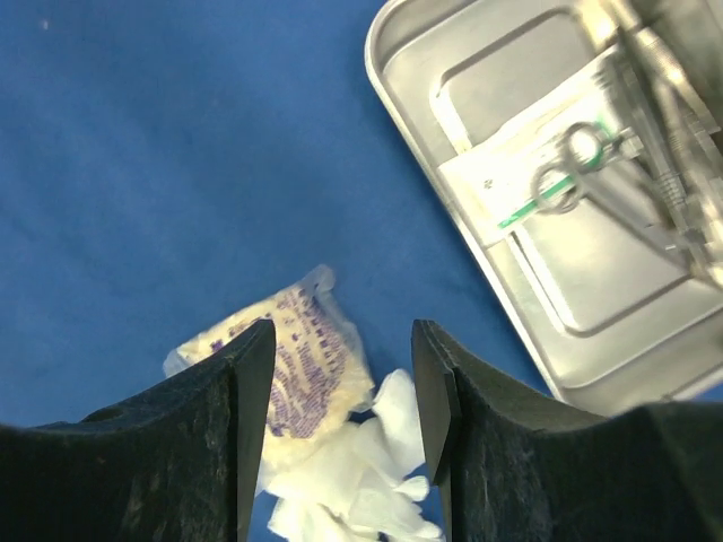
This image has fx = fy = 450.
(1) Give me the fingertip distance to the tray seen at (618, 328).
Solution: Around 19.3 centimetres
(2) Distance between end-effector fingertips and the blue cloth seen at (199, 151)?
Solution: Around 15.3 centimetres
